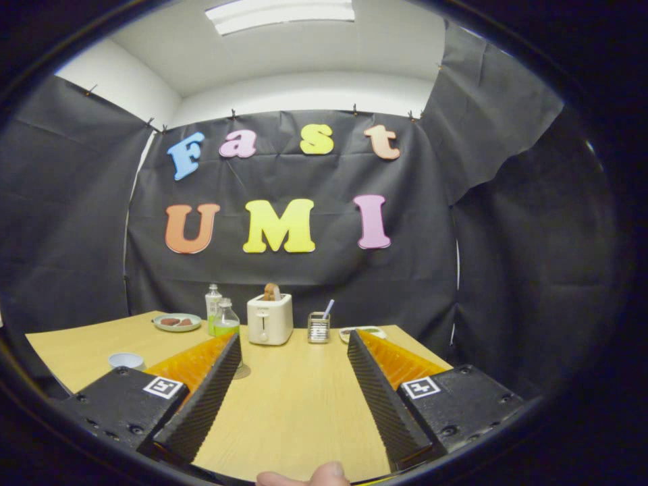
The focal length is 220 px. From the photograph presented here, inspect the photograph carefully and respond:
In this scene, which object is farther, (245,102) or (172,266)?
(245,102)

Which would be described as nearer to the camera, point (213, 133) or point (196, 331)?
point (196, 331)

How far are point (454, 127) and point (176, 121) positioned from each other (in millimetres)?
1915

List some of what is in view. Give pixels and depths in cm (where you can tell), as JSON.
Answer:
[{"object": "bottle", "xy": [226, 319], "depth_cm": 44.3}, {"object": "coaster", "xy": [241, 370]}, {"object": "boxy white toaster", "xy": [269, 319], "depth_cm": 58.8}, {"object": "small wire holder", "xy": [318, 327]}, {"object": "cup", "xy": [126, 360]}, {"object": "pale wood-grain tabletop", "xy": [291, 405], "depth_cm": 26.8}]

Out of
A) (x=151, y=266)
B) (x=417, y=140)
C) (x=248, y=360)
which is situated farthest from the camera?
(x=417, y=140)

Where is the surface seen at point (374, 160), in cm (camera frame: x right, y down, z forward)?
(27.3, -48.5, 102.5)

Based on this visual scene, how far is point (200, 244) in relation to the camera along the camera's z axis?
893mm

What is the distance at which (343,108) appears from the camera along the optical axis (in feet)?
3.851

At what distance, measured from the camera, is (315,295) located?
885 mm

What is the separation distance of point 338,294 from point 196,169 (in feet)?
3.421

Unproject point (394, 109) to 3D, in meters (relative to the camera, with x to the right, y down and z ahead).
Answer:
(0.534, -1.068, 1.185)

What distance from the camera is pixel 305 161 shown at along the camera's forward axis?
1.009 meters

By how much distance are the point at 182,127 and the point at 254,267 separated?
1.232 metres

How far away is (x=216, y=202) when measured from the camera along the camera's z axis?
0.942 meters

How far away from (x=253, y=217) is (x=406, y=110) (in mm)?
1362

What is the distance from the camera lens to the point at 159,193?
93.4 centimetres

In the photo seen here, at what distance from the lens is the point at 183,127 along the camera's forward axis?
40.94 inches

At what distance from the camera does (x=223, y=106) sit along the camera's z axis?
1.200m
